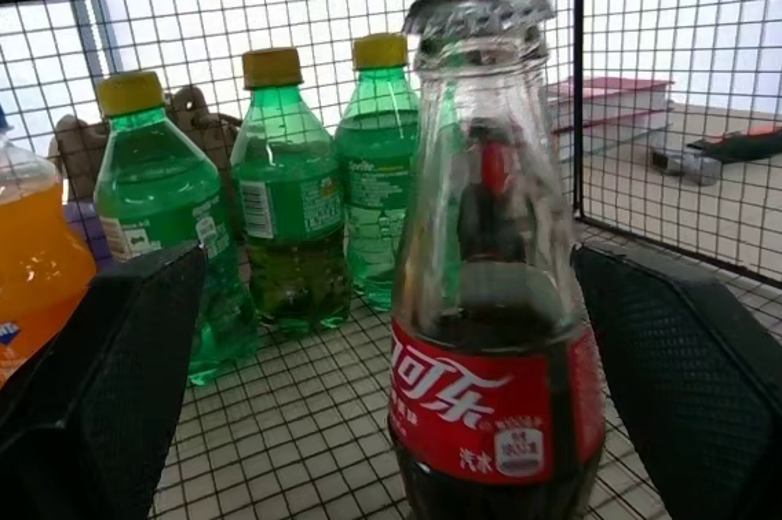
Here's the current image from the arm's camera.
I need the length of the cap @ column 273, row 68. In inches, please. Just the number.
1.1
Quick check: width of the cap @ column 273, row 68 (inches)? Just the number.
0.7
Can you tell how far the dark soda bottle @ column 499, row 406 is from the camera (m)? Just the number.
0.114
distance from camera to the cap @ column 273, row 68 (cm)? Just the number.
28.0
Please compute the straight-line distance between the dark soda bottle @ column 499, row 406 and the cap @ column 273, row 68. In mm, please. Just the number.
215
